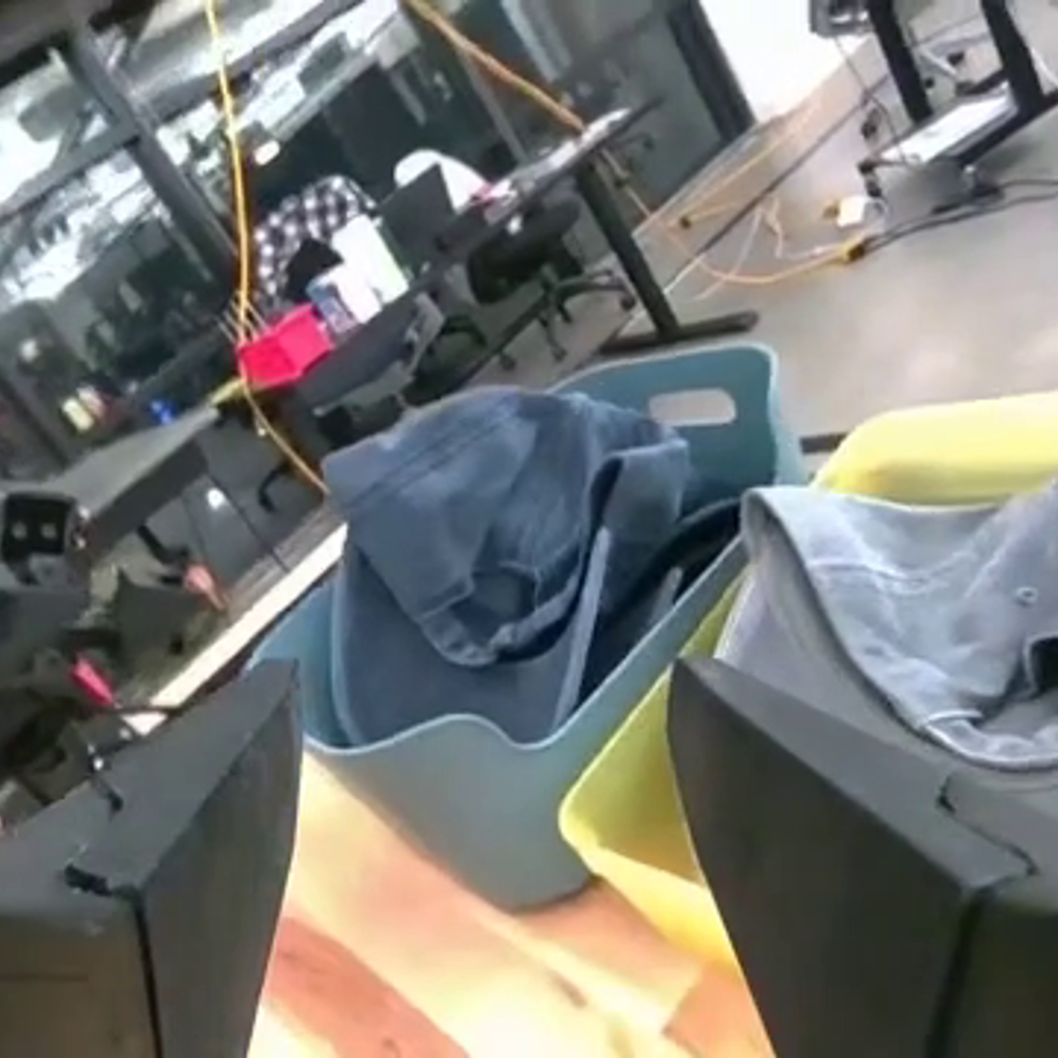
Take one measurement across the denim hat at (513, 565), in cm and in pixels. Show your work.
Physical span ≈ 15.2 cm
Endpoints: (338, 568), (643, 563)
Span in the image = √((643 - 338)² + (568 - 563)²) = 305 px
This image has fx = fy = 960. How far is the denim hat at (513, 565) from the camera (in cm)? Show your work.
Depth = focal length × physical span / span in the image = 960 × 15.2 / 305 = 47.8 cm
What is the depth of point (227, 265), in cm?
359.0
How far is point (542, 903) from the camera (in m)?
0.406
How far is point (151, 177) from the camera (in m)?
3.465
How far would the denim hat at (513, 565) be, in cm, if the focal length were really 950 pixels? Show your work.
Depth = focal length × physical span / span in the image = 950 × 15.2 / 305 = 47.3 cm
